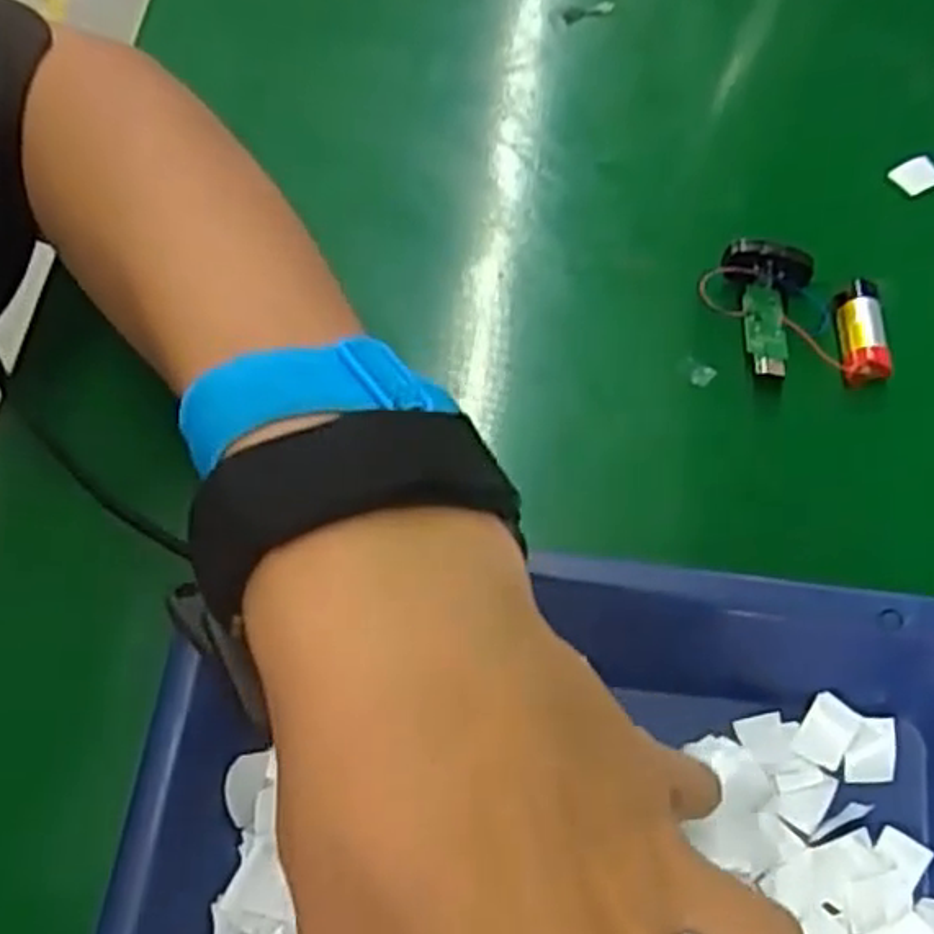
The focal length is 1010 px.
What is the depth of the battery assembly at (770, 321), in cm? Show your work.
Opposite edges: (698, 296), (880, 296)
Real size ~ 6.5 cm
Size in the image = 880 - 698 = 182 px
Depth = focal length * real size / size in the image = 1010 * 6.5 / 182 = 36.1 cm
